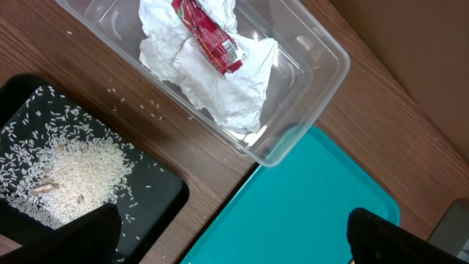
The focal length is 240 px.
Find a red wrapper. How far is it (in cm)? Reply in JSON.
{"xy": [222, 51], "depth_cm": 34.3}
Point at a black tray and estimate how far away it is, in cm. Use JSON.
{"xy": [162, 199], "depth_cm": 37.4}
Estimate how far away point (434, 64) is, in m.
0.37
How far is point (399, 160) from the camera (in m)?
0.47
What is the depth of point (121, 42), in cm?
34.2
